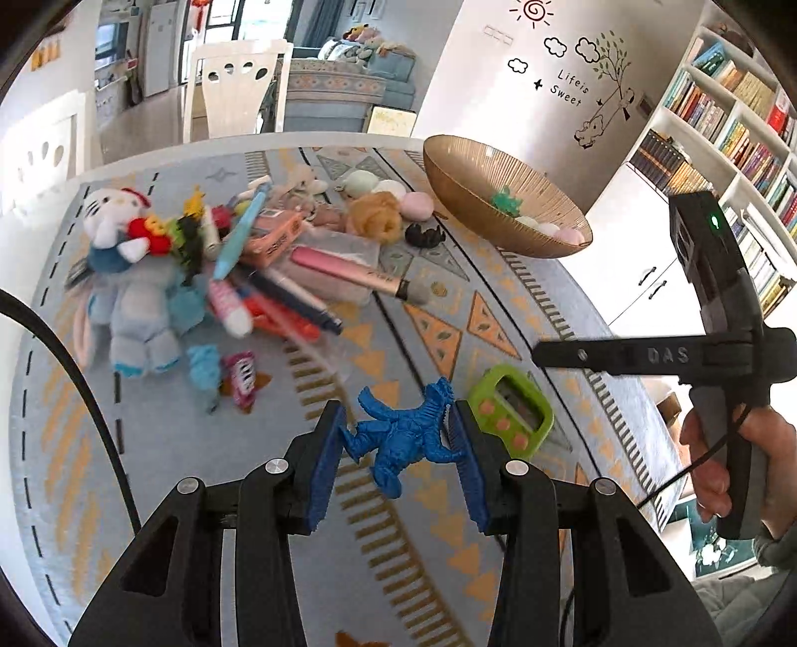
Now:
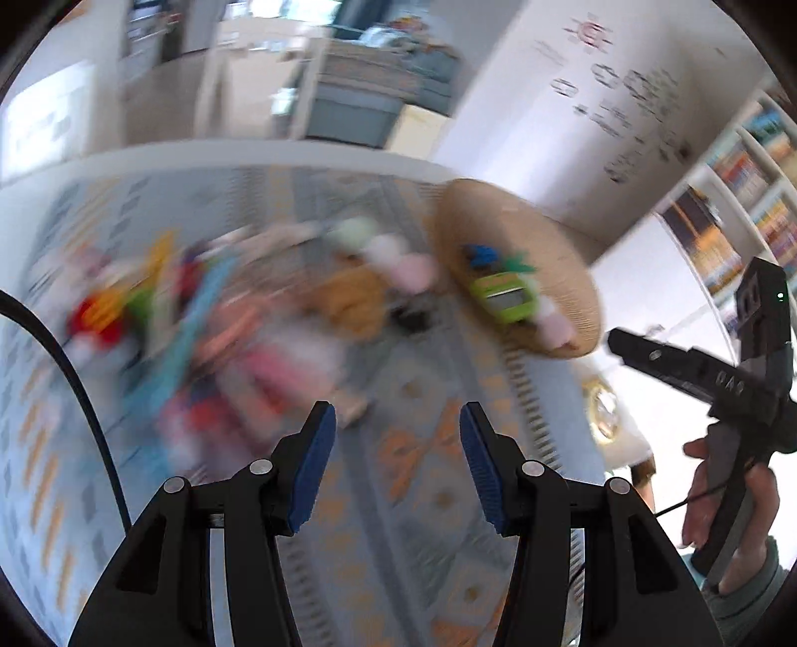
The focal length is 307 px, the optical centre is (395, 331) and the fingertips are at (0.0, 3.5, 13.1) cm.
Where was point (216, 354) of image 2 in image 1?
[265, 248]
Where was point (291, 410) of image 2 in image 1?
[333, 297]
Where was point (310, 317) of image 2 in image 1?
[339, 232]
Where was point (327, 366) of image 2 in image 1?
[361, 262]
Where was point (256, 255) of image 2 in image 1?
[285, 189]
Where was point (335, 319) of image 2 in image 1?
[360, 234]
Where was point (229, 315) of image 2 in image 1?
[273, 223]
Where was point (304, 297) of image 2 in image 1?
[331, 222]
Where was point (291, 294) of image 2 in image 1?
[320, 219]
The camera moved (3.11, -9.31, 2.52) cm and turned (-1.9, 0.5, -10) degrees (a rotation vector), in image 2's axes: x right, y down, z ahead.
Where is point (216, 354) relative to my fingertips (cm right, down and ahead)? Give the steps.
In image 1: (265, 248)
Lens distortion: too large to triangulate
Estimated depth ≈ 16.7 cm
Right of the camera ≈ -11.1 cm
Down from the camera ≈ 1.4 cm
Offset = (right, down, depth) − fingertips = (-11.1, 1.4, 16.7) − (0.0, 3.5, 13.1) = (-11.1, -2.1, 3.6) cm
Would closing now pinch that exact spot? no
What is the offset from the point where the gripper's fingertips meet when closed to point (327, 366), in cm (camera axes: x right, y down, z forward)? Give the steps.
In image 1: (361, 262)
Lens distortion: small
Corrected for the turn = (361, 262) rotated by (1.9, -0.5, 10) degrees = (372, 246)
Disparity in y = 246 − 366 = -120 px
Pixels from centre = 246 − 331 = -85 px
Depth = (focal length × move down − pixels from centre × move ahead) / disparity = (307 × (-9.31) − (-85) × 2.52) / (-120) = (-2858.17 − (-214.2)) / (-120) = -2643.97 / (-120) = 22.0 cm
Right of the camera = (x − centre x) × depth / focal length = (327 − 395) × 22.0 / 307 = -4.9 cm
Down from the camera = (y − centre y) × depth / focal length = (366 − 331) × 22.0 / 307 = 2.5 cm
Offset = (right, down, depth) − fingertips = (-4.9, 2.5, 22.0) − (0.0, 3.5, 13.1) = (-4.9, -1.0, 8.9) cm
Would closing now pinch that exact spot? no
